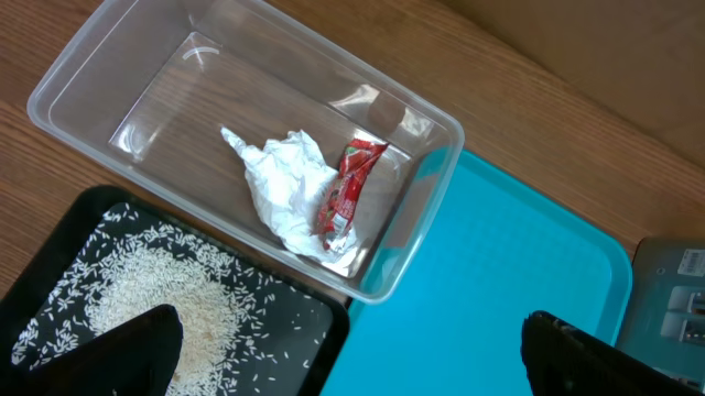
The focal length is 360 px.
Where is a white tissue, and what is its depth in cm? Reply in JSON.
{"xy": [290, 176], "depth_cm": 34.6}
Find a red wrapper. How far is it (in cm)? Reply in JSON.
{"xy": [364, 152], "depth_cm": 39.3}
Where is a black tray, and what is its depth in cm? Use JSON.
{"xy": [64, 246], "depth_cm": 32.6}
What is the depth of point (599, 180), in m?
0.474
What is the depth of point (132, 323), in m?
0.079
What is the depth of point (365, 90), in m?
0.343
